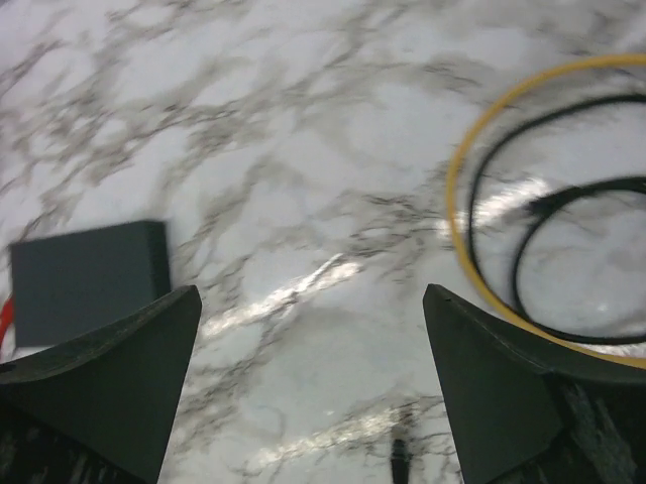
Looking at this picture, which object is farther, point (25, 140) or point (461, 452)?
point (25, 140)

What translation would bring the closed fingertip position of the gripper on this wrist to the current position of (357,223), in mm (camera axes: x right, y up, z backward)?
(30, 35, -154)

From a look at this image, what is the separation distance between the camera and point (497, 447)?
0.289ft

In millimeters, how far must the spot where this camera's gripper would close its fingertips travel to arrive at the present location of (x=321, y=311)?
162

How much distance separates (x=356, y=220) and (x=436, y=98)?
107mm

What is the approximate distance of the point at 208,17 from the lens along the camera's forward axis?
352 mm

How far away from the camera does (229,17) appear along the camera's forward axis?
1.132ft

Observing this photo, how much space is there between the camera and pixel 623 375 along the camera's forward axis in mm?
66

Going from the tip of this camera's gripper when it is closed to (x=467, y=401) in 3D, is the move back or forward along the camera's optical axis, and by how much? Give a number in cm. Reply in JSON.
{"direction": "back", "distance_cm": 4.3}

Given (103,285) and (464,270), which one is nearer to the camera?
(464,270)

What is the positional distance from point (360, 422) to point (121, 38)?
41.1 centimetres

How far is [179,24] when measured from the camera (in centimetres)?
36.1

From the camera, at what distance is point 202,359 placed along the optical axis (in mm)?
338

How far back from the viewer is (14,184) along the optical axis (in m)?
0.41

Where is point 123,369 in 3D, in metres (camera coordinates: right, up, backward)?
(-0.049, -0.030, -0.095)

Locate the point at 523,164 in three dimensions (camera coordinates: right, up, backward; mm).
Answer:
(135, 54, -270)

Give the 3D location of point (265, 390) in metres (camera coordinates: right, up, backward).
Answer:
(-0.048, -0.118, -0.319)

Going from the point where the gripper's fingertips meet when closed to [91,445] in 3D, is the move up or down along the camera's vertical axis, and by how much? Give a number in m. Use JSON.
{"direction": "down", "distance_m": 0.023}

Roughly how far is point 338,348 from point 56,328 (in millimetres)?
259

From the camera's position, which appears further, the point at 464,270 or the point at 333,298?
the point at 333,298

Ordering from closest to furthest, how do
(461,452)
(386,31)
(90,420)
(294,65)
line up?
(90,420) < (461,452) < (386,31) < (294,65)

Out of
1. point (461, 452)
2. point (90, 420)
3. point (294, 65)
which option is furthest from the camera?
point (294, 65)

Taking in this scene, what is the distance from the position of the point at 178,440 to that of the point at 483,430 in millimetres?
323

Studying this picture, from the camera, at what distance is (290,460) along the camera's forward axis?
0.31 meters

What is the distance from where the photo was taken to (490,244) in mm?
274

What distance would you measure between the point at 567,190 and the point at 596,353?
0.11 metres

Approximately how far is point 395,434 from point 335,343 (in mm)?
78
